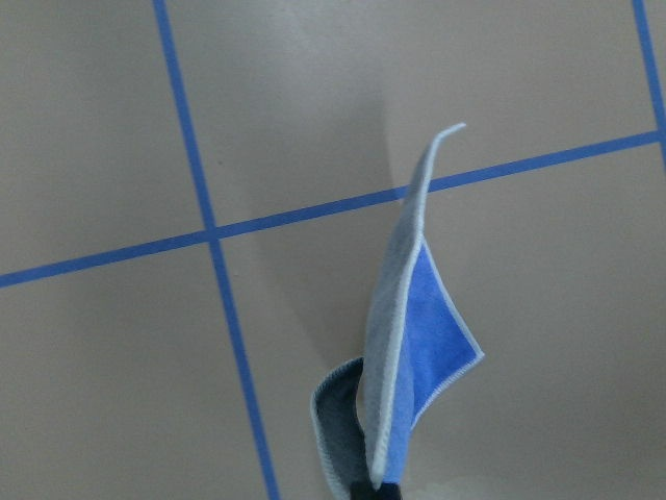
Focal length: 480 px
Input: Distance to point (x=608, y=472) exceeds distance to point (x=354, y=456) by how much?
A: 5.4 centimeters
B: 2.5 centimeters
C: 11.7 centimeters
D: 25.6 centimeters
Output: D
Input: I'd like the distance from the camera to point (x=650, y=398).
A: 42.6 centimeters
B: 12.5 centimeters
C: 28.3 centimeters
D: 18.9 centimeters
Output: A
Input: Camera-to-point (x=512, y=122) range?
A: 41.3 centimeters
B: 65.1 centimeters
Output: A
Input: How far is point (x=177, y=142) from me, looking through this camera?
A: 40.6 centimeters
B: 12.3 centimeters
C: 22.4 centimeters
Output: A
Input: What's the depth of point (x=30, y=311) in this frame?
A: 40.8 centimeters
B: 74.3 centimeters
Output: A
Input: What depth would a depth sensor at the camera report for point (x=317, y=364)?
A: 10.0 centimeters
B: 20.4 centimeters
C: 84.8 centimeters
D: 41.6 centimeters
Output: D
